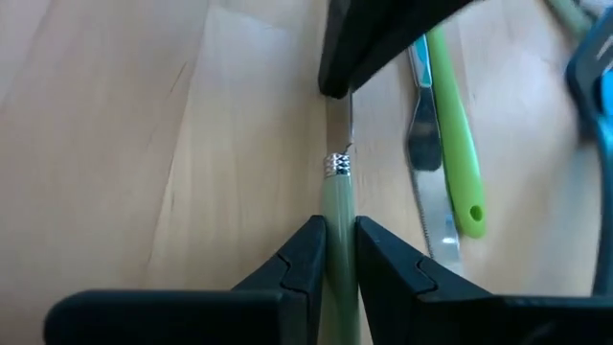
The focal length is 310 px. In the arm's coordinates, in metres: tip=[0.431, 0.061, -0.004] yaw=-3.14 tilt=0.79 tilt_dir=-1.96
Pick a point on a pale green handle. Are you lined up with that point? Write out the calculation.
Pale green handle: pixel (337, 207)
Spot straight below the gripper: (338, 229)
Error right in the image ≈ -0.006 m
Error up in the image ≈ 0.004 m
Image right, in the arm's axes = (cos(yaw), sin(yaw)) = (cos(-3.14), sin(-3.14)) = (-1.000, -0.002)
Image up, in the arm's axes = (-sin(yaw), cos(yaw)) = (0.002, -1.000)
Move = error right * image right + error up * image up = -0.006 * (-1.000, -0.002) + 0.004 * (0.002, -1.000) = (0.006, -0.004) m
New position = tip + move = (0.431, 0.061) + (0.006, -0.004) = (0.437, 0.057) m
Distance to move = sqrt(0.006^2 + (-0.004)^2) = 0.007 m
Lined up (within 0.02 m)? 0.007 < 0.02, so yes
